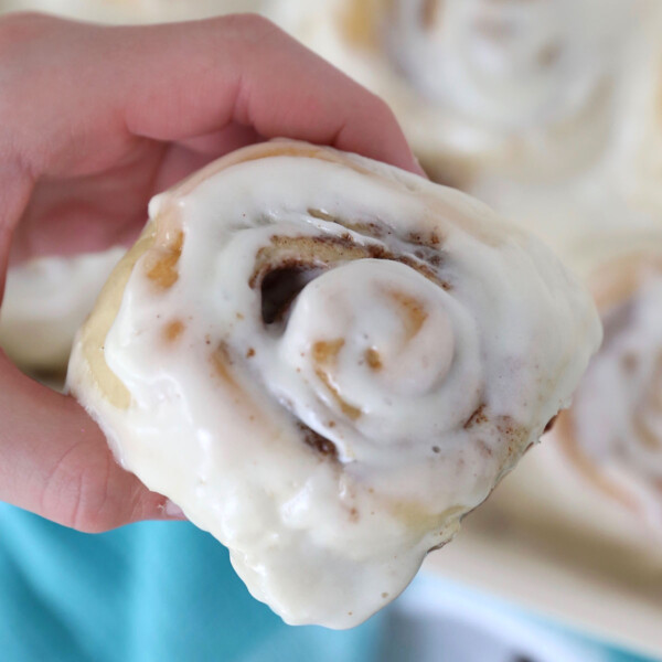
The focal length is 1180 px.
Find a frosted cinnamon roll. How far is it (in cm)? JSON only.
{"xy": [328, 366], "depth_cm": 21.7}
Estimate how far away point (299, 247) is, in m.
0.229
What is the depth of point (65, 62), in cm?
26.4
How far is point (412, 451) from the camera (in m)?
0.220
